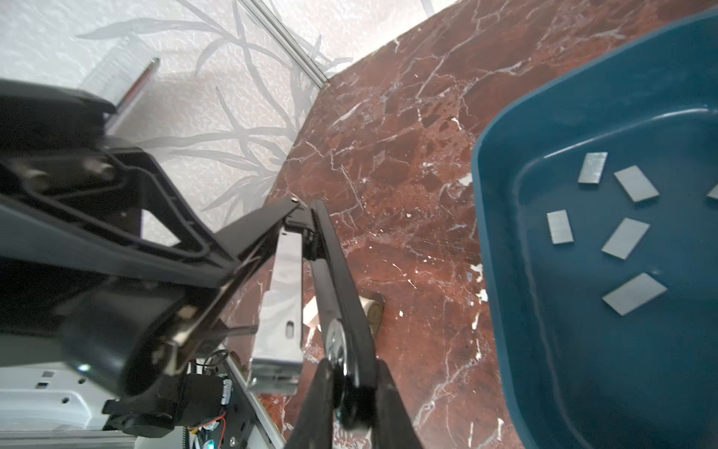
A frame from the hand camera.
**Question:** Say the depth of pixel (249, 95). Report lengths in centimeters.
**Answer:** ~71.0 cm

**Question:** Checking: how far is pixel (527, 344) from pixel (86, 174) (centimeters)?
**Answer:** ~24.6 cm

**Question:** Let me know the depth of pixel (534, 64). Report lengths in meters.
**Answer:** ~0.293 m

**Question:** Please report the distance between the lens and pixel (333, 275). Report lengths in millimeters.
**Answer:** ~110 mm

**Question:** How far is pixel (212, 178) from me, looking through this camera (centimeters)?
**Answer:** ~66.9 cm

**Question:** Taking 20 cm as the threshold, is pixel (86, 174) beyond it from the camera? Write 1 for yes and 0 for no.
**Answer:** 0

